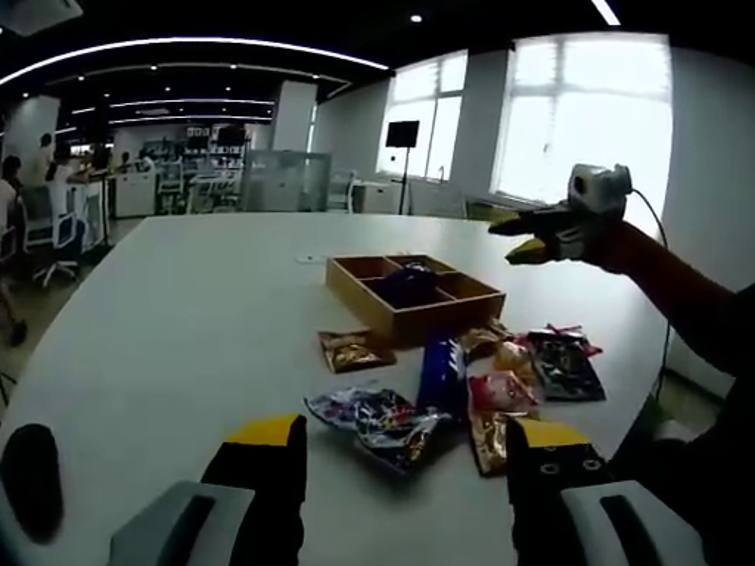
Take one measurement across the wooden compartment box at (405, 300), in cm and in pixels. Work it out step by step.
Actual size: about 23.2 cm
Endpoints: (344, 302), (503, 299)
Size in pixels = sqrt((503 - 344)^2 + (302 - 299)^2) = 159 px
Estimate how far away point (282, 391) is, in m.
0.249
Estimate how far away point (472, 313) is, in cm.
41.6
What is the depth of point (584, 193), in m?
0.329
